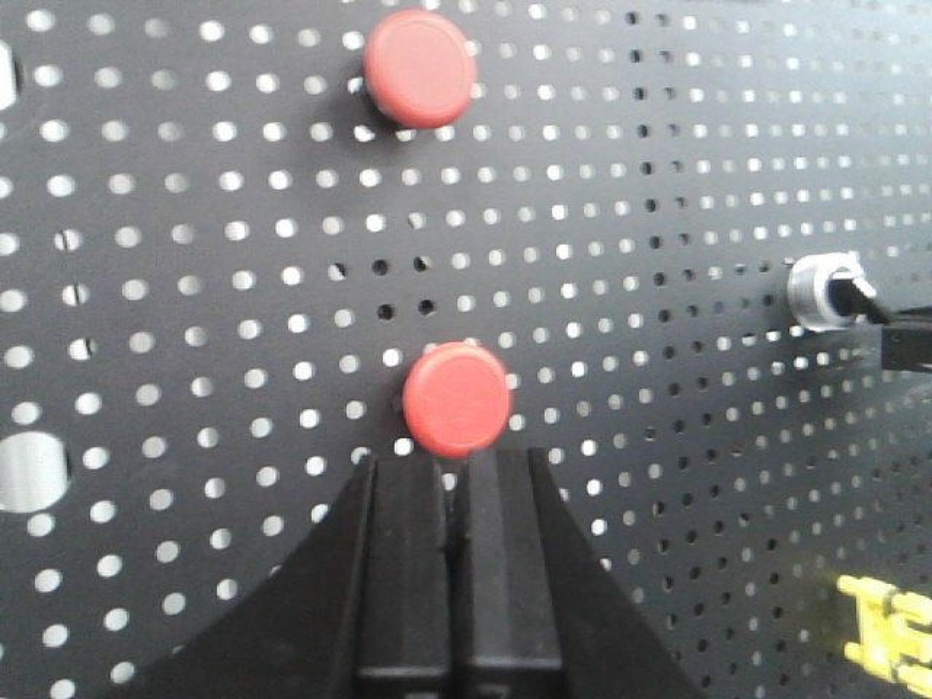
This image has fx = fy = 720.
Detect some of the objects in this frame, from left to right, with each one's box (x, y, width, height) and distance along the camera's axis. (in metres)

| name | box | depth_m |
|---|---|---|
| black perforated panel | [0, 0, 932, 699] | 0.225 |
| red round knob | [364, 10, 112, 118] | 0.232 |
| red round knob | [403, 342, 110, 117] | 0.240 |
| silver metal knob | [786, 252, 79, 80] | 0.331 |

